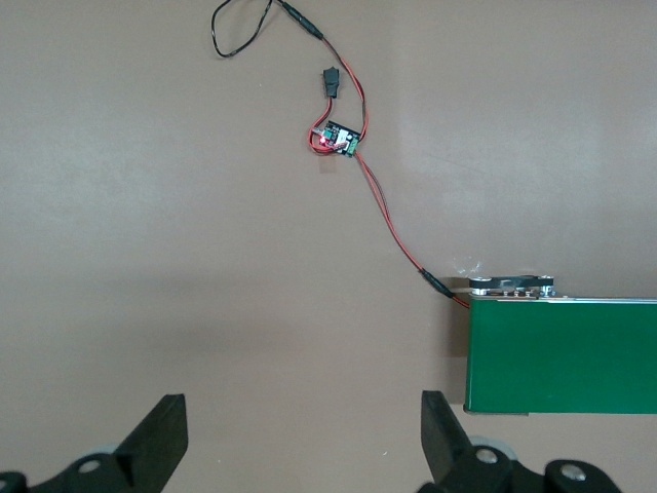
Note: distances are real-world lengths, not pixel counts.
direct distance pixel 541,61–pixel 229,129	442 mm
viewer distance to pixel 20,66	547 mm
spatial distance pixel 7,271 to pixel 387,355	566 mm
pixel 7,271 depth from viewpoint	572 mm
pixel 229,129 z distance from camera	554 mm
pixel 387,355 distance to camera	584 mm
